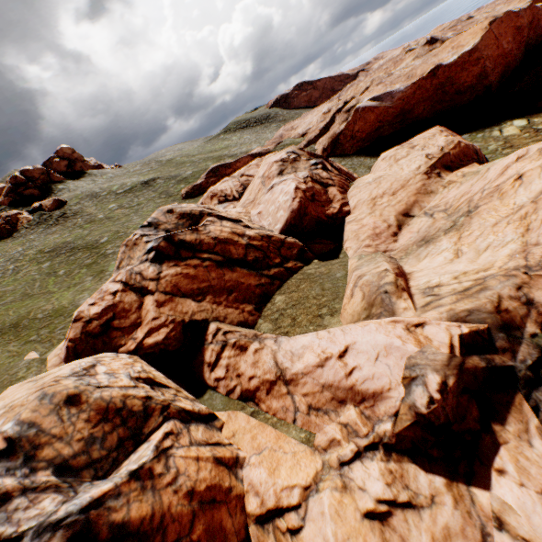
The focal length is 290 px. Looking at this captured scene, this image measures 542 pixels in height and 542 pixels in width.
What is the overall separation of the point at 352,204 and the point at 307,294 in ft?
35.3

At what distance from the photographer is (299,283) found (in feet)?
68.7

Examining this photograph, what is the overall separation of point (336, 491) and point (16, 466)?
10.2m

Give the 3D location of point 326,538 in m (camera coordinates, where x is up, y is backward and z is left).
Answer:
(-8.32, -9.31, -1.74)

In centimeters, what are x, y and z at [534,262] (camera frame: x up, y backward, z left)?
(40, -1292, -1179)

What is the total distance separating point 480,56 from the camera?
3651 cm

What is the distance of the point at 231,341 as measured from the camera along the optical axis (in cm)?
1648

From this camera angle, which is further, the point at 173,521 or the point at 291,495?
the point at 291,495

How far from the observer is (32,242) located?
146 feet

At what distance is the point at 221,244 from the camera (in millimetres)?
21301

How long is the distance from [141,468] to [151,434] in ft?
5.51

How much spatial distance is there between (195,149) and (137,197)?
28633 mm

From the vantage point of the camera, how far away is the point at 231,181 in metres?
38.3

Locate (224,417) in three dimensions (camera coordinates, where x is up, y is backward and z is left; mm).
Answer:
(-7035, -14360, 2216)

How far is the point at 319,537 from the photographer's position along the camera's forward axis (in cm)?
957

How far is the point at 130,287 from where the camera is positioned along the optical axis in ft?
62.1

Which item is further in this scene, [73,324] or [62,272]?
[62,272]

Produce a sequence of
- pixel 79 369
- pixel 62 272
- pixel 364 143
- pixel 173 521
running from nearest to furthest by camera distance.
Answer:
pixel 173 521 < pixel 79 369 < pixel 62 272 < pixel 364 143

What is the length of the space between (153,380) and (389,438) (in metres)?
10.7

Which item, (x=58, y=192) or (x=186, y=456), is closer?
(x=186, y=456)

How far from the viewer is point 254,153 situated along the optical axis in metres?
49.5

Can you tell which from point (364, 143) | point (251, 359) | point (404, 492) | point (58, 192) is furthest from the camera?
point (58, 192)

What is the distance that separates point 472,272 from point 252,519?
14288 millimetres
